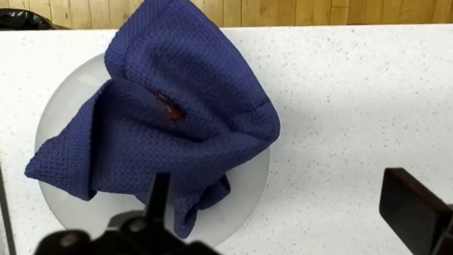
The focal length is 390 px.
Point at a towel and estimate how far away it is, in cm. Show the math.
Pixel: (179, 151)
Edge pixels: (104, 192), (232, 44)
Size in pixels = √((232 − 104)² + (192 − 44)²) = 196 px
Real size ≈ 16.2 cm
Distance = focal length × real size ÷ size in pixels = 390 × 16.2 ÷ 196 = 32.2 cm
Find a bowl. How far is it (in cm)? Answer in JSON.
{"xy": [246, 193], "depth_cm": 42.1}
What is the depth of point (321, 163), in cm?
44.6
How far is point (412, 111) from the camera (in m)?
0.436
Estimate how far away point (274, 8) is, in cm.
116.7
